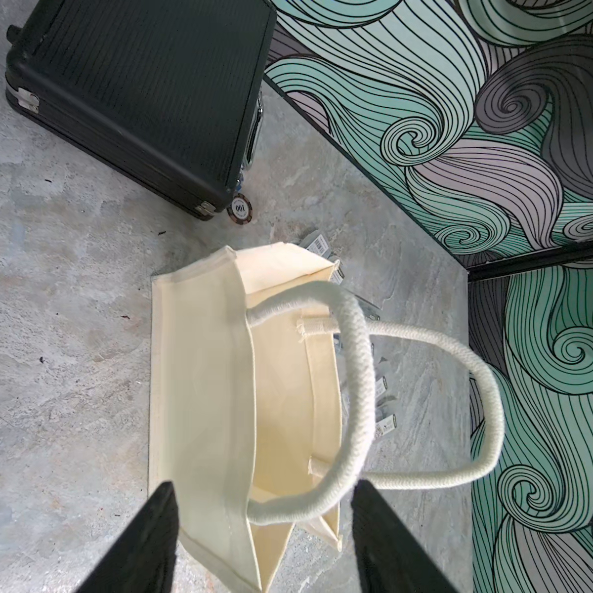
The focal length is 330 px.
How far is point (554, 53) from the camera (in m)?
0.458
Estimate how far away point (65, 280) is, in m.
0.301
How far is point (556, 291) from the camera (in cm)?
79.8
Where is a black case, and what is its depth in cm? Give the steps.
Position in the image: (137, 77)
Opposite edges: (11, 104), (255, 110)
Size in the image = √((255 − 11)² + (110 − 104)²) = 244 px
Physical size ≈ 24.2 cm
Distance from the camera = focal length × physical size ÷ size in the image = 330 × 24.2 ÷ 244 = 32.7 cm
